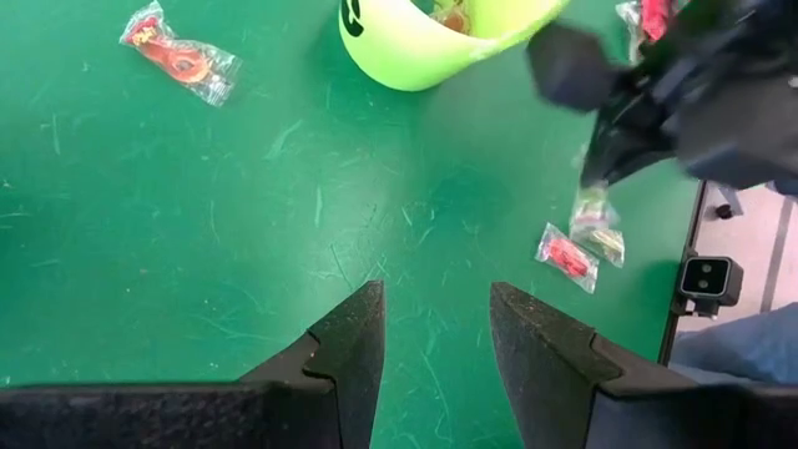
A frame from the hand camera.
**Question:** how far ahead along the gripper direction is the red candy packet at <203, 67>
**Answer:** Around 20.8 cm

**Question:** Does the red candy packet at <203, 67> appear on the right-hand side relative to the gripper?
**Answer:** No

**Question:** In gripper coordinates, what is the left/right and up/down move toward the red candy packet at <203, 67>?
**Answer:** Left by 15.2 cm, up by 6.5 cm

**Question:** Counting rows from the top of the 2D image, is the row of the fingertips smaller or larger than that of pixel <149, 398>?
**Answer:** Smaller

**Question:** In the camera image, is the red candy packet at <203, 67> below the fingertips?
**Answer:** No

